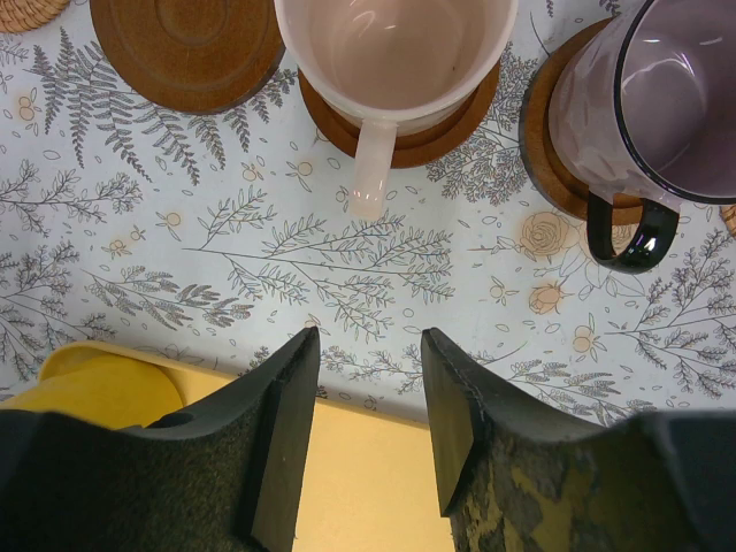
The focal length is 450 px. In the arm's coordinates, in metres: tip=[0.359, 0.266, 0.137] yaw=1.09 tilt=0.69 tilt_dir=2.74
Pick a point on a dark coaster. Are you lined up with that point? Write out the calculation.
Dark coaster: pixel (426, 146)
Spot straight below the gripper: (385, 273)
Error right in the image ~ 0.022 m
Error up in the image ~ 0.074 m
Image right, in the arm's axes = (cos(yaw), sin(yaw)) = (cos(1.09), sin(1.09)) = (0.462, 0.887)
Image up, in the arm's axes = (-sin(yaw), cos(yaw)) = (-0.887, 0.462)
Move = error right * image right + error up * image up = 0.022 * (0.462, 0.887) + 0.074 * (-0.887, 0.462) = (-0.055, 0.054) m
Target = tip + move = (0.359, 0.266) + (-0.055, 0.054) = (0.304, 0.320) m
Length of the move = sqrt((-0.055)**2 + 0.054**2) = 0.077 m
Lined up (within 0.02 m)? 0.077 >= 0.02, so no
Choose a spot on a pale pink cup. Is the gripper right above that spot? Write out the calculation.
Pale pink cup: pixel (395, 63)
Spot straight below the gripper: (385, 273)
Error right in the image ~ 0.005 m
Error up in the image ~ 0.118 m
Image right, in the arm's axes = (cos(yaw), sin(yaw)) = (cos(1.09), sin(1.09)) = (0.462, 0.887)
Image up, in the arm's axes = (-sin(yaw), cos(yaw)) = (-0.887, 0.462)
Move = error right * image right + error up * image up = 0.005 * (0.462, 0.887) + 0.118 * (-0.887, 0.462) = (-0.102, 0.059) m
Target = tip + move = (0.359, 0.266) + (-0.102, 0.059) = (0.257, 0.325) m
Length of the move = sqrt((-0.102)**2 + 0.059**2) = 0.118 m
Lined up (within 0.02 m)? 0.118 >= 0.02, so no
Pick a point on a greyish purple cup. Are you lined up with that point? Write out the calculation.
Greyish purple cup: pixel (642, 106)
Spot straight below the gripper: (385, 273)
Error right in the image ~ 0.137 m
Error up in the image ~ 0.094 m
Image right, in the arm's axes = (cos(yaw), sin(yaw)) = (cos(1.09), sin(1.09)) = (0.462, 0.887)
Image up, in the arm's axes = (-sin(yaw), cos(yaw)) = (-0.887, 0.462)
Move = error right * image right + error up * image up = 0.137 * (0.462, 0.887) + 0.094 * (-0.887, 0.462) = (-0.020, 0.165) m
Target = tip + move = (0.359, 0.266) + (-0.020, 0.165) = (0.339, 0.431) m
Length of the move = sqrt((-0.020)**2 + 0.165**2) = 0.166 m
Lined up (within 0.02 m)? 0.166 >= 0.02, so no
